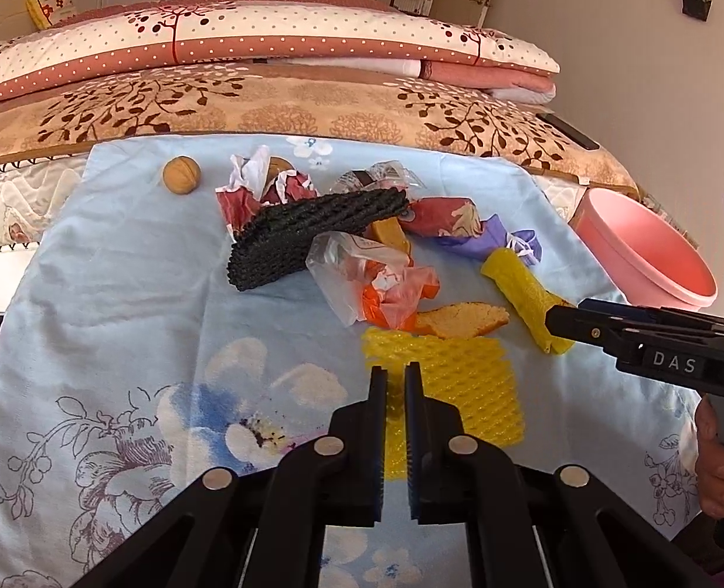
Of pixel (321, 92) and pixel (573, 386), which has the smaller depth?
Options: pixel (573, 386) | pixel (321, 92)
pixel (573, 386)
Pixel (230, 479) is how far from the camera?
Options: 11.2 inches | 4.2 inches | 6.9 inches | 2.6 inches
2.6 inches
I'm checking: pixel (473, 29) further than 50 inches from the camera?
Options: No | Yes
No
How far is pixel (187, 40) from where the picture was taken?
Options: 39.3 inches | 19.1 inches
19.1 inches
